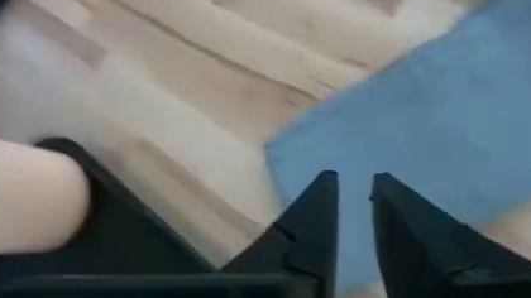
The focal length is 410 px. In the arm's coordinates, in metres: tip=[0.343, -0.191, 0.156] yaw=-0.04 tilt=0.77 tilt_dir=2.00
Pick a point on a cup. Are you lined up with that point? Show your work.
Cup: pixel (4, 188)
Where the gripper would land if lowered vertically: (448, 228)
Offset right in the picture ~ -0.279 m
Offset up in the picture ~ 0.026 m
Picture right, in the arm's axes = (cos(yaw), sin(yaw)) = (cos(-0.04), sin(-0.04)) = (0.999, -0.040)
Picture up, in the arm's axes = (-sin(yaw), cos(yaw)) = (0.040, 0.999)
Move = offset right * picture right + offset up * picture up = -0.279 * (0.999, -0.040) + 0.026 * (0.040, 0.999) = (-0.278, 0.037) m
New position = tip + move = (0.343, -0.191) + (-0.278, 0.037) = (0.065, -0.154) m
Length of the move = sqrt((-0.278)**2 + 0.037**2) = 0.280 m
Lined up (within 0.02 m)? 0.280 >= 0.02, so no
